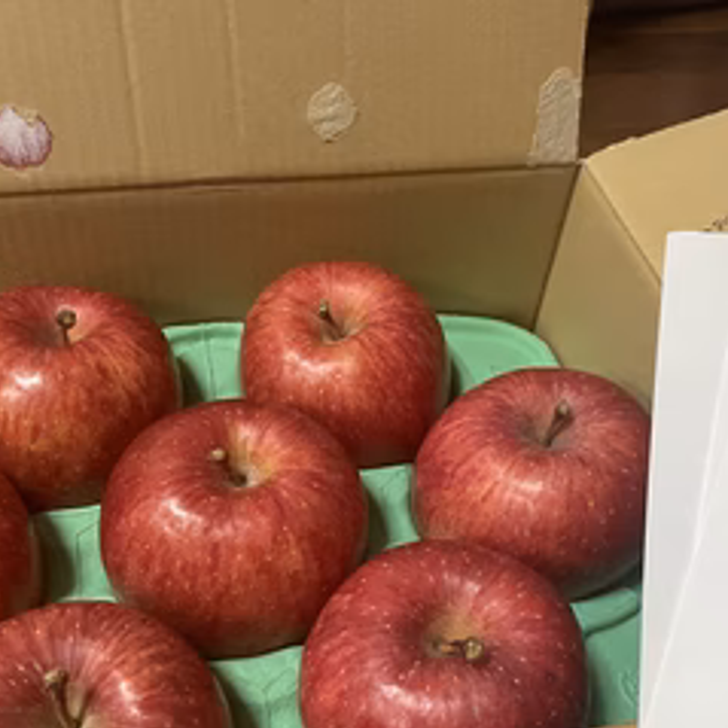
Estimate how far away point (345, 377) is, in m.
0.338
